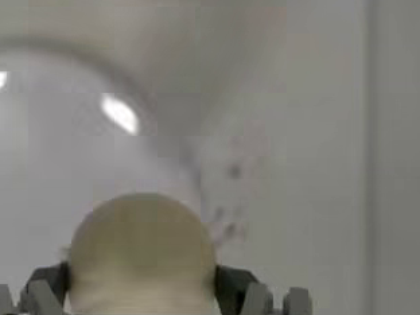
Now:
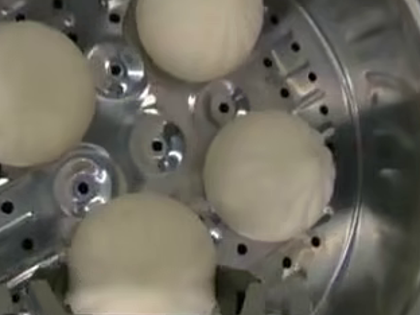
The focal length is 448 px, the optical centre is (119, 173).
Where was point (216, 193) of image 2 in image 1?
out of view
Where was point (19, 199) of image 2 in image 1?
out of view
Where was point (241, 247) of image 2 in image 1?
out of view
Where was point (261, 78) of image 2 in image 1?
out of view
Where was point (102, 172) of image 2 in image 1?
out of view
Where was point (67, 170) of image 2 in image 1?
out of view
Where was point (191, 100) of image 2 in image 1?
out of view
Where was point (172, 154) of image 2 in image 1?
out of view
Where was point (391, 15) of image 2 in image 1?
out of view
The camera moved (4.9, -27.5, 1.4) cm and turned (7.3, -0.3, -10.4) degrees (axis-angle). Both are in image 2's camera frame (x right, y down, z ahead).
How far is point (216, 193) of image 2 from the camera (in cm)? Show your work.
In image 1: out of view, so can't triangulate
Estimated depth ≈ 25.4 cm
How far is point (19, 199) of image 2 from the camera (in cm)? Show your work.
In image 1: out of view, so can't triangulate
Estimated depth ≈ 24.2 cm
